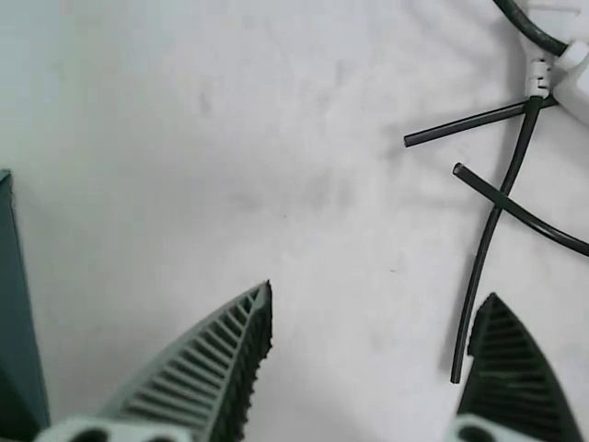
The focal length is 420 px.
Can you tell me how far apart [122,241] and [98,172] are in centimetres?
3.3

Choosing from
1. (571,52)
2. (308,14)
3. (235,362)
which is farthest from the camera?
(308,14)

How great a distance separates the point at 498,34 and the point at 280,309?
0.142 metres

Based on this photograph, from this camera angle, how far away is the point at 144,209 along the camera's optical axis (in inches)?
7.33

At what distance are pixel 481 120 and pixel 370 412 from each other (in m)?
0.131

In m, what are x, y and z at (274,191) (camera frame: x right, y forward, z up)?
(-0.004, 0.179, 0.010)

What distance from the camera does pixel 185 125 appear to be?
0.181 meters

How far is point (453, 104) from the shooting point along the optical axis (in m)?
0.168

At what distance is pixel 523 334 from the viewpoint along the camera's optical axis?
0.100m

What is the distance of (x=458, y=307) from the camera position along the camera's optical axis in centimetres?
17.6

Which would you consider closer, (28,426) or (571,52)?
(571,52)

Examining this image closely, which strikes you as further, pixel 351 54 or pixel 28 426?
pixel 28 426

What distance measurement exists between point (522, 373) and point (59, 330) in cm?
19.0

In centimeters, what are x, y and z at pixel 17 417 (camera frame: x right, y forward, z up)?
(-12.5, 19.4, -9.4)

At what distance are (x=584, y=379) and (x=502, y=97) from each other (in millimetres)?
122

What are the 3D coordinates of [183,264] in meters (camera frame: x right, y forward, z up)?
(-0.045, 0.186, -0.022)

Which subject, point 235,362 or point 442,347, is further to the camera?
point 442,347

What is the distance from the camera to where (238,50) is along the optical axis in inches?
6.91

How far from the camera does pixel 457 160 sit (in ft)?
0.558

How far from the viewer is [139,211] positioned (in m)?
0.187

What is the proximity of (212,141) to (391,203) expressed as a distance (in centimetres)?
8.1

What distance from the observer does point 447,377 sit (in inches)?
7.06

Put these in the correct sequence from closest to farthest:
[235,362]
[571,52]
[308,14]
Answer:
[235,362]
[571,52]
[308,14]
